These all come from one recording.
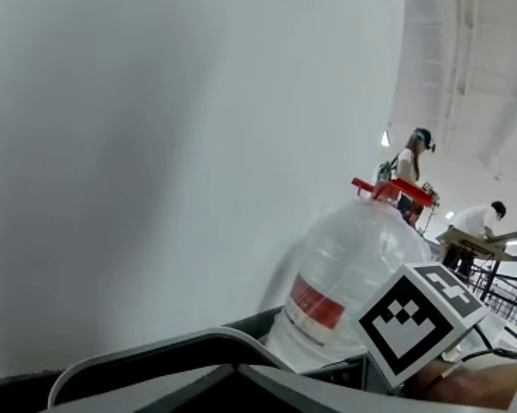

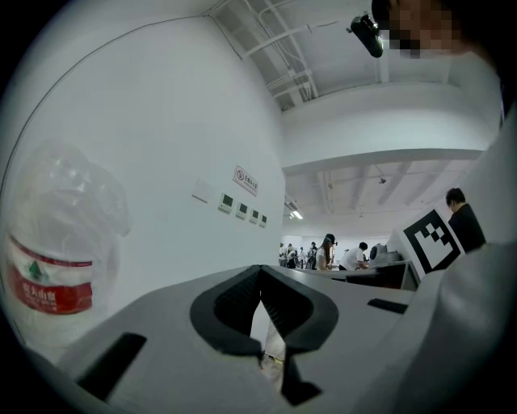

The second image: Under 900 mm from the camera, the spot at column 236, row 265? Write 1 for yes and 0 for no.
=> 1
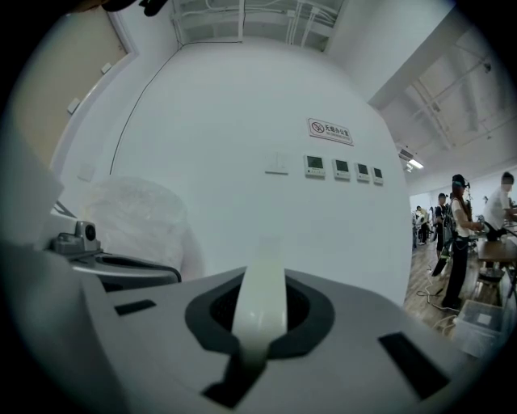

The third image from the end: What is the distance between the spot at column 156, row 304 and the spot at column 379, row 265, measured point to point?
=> 406 mm.
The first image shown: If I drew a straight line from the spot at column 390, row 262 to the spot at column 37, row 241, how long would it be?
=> 532 mm.
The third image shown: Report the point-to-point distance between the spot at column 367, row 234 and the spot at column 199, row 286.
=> 658 mm.
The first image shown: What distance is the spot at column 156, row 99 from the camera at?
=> 219 mm.
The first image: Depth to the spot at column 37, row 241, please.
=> 140 mm.
